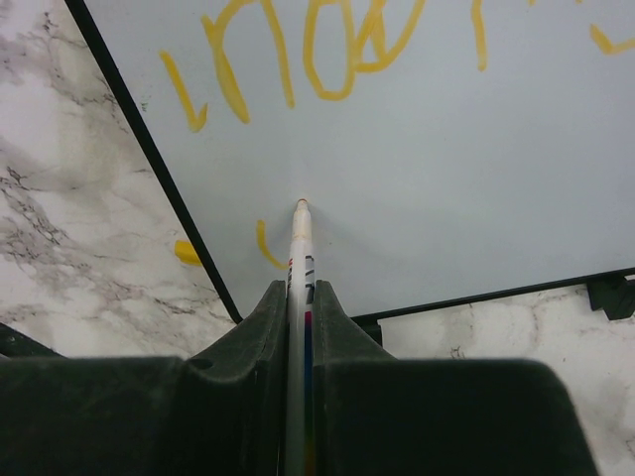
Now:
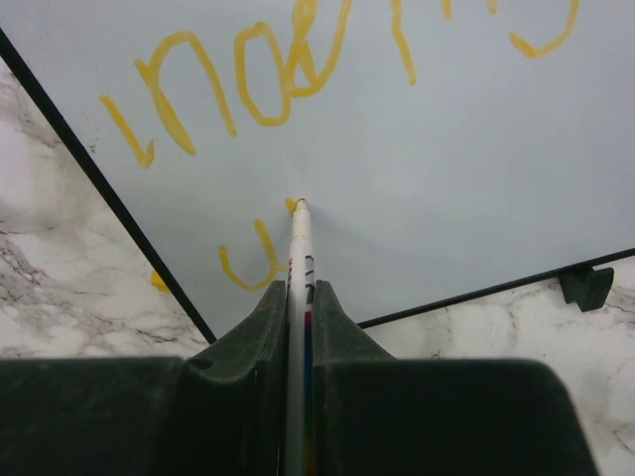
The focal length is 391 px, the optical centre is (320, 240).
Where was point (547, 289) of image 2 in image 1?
[573, 294]
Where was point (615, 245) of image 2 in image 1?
out of view
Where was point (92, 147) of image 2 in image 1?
[144, 105]
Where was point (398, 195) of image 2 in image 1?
[446, 185]
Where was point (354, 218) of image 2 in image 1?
[398, 204]
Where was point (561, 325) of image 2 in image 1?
[584, 332]
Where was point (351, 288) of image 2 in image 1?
[383, 275]
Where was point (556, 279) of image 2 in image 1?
[584, 285]
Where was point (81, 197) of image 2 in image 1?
[108, 159]
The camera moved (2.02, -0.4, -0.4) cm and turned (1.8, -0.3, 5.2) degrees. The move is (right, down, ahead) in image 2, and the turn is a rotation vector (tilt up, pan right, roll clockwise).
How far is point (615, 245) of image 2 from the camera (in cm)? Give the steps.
Match in image 1: out of view, so can't triangulate
Estimated depth ≈ 22.5 cm
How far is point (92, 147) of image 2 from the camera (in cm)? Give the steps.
Match in image 1: (144, 105)
Lens distortion: small
Corrected for the turn = (144, 105) rotated by (-1.8, 0.3, -5.2) degrees = (137, 135)
Disparity in x = 137 - 92 = 45 px
Pixels from centre = 137 - 320 = -183 px
Depth = (focal length * move right - pixels from centre * move ahead) / disparity = (391 * 2.02 - (-183) * (-0.4)) / 45 = (789.82 - 73.2) / 45 = 716.62 / 45 = 15.9 cm
